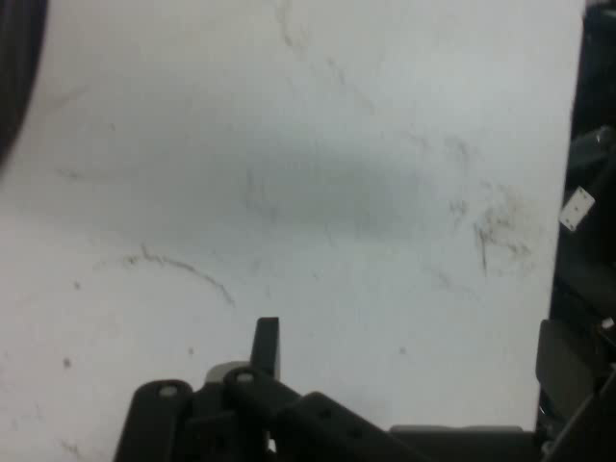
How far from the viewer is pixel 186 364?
281 mm

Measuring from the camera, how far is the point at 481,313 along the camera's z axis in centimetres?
30.1

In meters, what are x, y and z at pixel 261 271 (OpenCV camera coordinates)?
(-0.023, 0.021, 0.288)

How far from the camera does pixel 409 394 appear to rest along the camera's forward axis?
294 mm

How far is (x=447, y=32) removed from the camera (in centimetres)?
30.5

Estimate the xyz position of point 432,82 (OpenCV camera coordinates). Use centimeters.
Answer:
(6.4, -7.7, 30.3)

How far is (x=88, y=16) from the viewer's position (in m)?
0.284

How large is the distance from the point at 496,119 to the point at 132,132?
18.5cm

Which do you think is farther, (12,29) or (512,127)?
(512,127)

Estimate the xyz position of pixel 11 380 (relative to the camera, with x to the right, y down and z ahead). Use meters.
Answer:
(-0.137, 0.070, 0.271)

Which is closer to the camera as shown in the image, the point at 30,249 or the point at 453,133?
the point at 30,249

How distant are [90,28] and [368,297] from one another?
18.9 centimetres

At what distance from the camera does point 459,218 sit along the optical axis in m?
0.301

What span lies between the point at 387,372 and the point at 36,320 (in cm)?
17.0

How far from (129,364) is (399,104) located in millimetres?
186

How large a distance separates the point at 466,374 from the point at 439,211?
8.5cm

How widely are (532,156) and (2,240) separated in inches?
10.48

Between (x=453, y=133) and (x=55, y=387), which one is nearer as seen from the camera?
(x=55, y=387)

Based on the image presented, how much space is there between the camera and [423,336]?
29.6 centimetres

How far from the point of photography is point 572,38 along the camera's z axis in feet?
1.028

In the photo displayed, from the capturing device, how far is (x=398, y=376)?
29.3 cm
